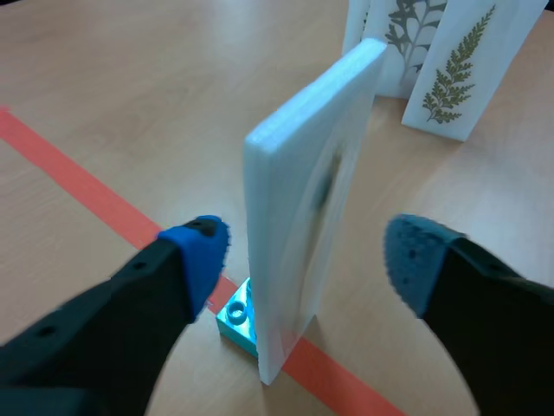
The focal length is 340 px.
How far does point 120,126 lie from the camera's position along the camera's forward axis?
0.850 ft

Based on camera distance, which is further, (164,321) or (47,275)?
(47,275)

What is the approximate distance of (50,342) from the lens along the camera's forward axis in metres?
0.065

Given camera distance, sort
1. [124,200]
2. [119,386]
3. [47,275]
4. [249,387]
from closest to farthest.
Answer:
[119,386]
[249,387]
[47,275]
[124,200]

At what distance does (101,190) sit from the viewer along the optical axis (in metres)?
0.222

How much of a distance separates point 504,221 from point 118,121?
287 mm

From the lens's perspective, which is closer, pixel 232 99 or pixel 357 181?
pixel 357 181

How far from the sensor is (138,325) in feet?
0.284

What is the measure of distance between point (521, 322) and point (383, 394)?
0.104m

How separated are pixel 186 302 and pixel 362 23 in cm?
29.2

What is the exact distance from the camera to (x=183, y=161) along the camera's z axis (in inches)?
9.44

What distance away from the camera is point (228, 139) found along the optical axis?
0.840ft

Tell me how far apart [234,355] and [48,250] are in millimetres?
124

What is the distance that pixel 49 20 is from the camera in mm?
353

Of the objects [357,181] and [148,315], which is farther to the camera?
[357,181]

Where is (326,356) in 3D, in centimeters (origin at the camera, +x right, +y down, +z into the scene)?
(2.3, 6.9, 16.5)

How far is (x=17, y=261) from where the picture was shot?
0.189m

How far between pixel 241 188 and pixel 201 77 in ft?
0.447

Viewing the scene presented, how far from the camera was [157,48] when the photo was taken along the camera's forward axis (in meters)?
0.328

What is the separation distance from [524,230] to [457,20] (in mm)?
143

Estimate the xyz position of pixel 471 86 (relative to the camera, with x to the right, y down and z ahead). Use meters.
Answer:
(0.139, -0.094, 0.246)

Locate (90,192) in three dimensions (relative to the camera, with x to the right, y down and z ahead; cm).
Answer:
(-12.3, -1.5, 22.0)

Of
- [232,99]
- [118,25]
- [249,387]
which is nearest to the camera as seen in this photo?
[249,387]
